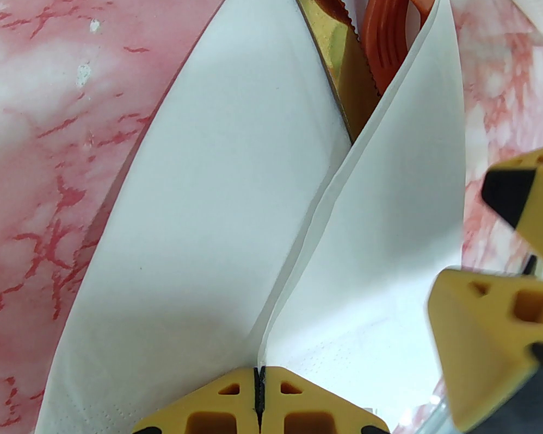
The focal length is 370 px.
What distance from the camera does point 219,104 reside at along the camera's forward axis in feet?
0.230

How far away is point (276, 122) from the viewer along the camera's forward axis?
0.079 metres

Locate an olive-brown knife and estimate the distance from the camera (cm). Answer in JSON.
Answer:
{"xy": [326, 25], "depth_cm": 8.1}

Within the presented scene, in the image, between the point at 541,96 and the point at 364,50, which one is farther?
the point at 541,96

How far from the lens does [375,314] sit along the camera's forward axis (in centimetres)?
10.9

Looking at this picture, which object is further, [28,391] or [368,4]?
[368,4]

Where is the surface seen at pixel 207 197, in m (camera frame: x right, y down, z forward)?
(-0.013, -0.004, 0.073)

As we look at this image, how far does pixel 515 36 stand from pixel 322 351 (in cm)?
26.1

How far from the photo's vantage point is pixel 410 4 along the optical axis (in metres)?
0.089

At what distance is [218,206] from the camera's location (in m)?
0.075

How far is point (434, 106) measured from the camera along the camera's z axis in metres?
0.093

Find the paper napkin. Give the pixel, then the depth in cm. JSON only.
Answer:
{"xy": [224, 204], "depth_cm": 7.6}

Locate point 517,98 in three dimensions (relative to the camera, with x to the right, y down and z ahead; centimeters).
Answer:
(18.3, -8.5, 21.2)

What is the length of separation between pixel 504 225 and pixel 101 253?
0.867 feet

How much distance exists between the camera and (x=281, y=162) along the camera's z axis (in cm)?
8.3

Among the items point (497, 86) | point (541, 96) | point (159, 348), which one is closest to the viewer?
point (159, 348)

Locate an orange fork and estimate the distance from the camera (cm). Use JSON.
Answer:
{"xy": [385, 44], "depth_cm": 8.8}

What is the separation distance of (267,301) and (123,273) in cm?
3.7

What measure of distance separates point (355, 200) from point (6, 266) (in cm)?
8.1

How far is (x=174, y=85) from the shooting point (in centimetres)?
6.4
